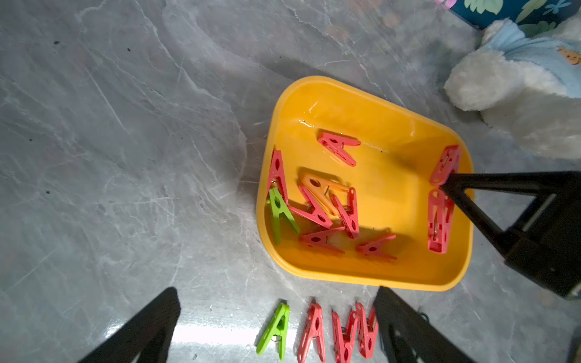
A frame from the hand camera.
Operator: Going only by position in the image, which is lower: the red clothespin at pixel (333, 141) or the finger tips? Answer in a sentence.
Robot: In the image, the finger tips appear lower than the red clothespin at pixel (333, 141).
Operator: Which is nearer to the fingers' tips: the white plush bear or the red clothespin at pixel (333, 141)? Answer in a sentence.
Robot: That would be the red clothespin.
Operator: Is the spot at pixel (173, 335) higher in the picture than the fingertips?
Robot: No.
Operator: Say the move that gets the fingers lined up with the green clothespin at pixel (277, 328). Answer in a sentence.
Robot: It needs 0.4 cm to the left and 13.7 cm down.
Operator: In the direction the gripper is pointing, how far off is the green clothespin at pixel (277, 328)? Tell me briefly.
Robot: About 6.3 cm, forward only.
